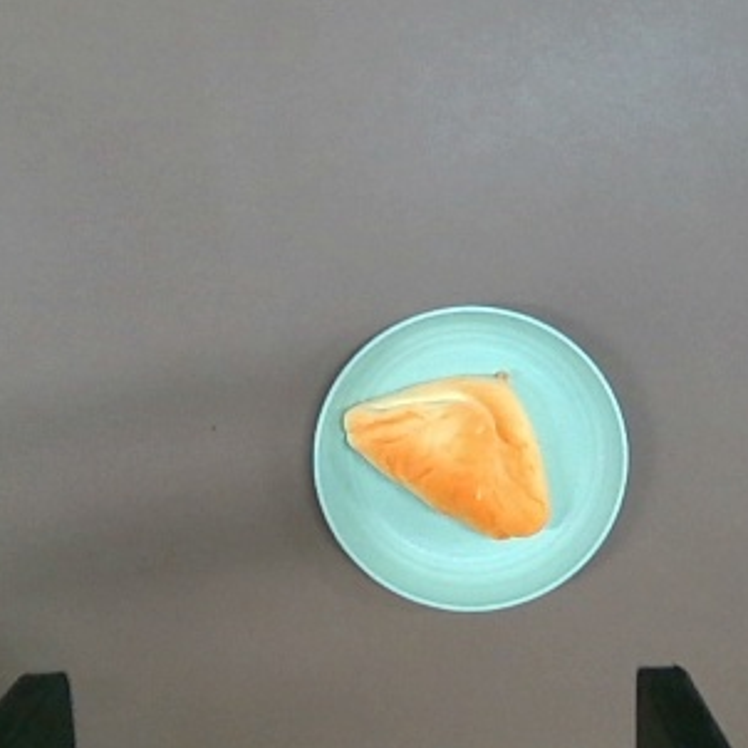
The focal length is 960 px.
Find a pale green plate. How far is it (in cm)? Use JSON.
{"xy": [422, 556], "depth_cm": 63.3}
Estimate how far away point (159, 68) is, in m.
0.60
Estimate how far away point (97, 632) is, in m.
0.65
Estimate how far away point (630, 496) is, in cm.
63.6
